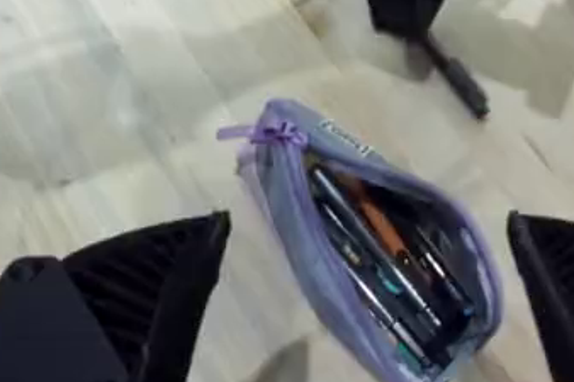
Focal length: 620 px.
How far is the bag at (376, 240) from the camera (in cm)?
40.9
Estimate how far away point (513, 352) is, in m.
0.435
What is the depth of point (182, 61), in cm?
49.4
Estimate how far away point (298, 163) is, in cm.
38.5
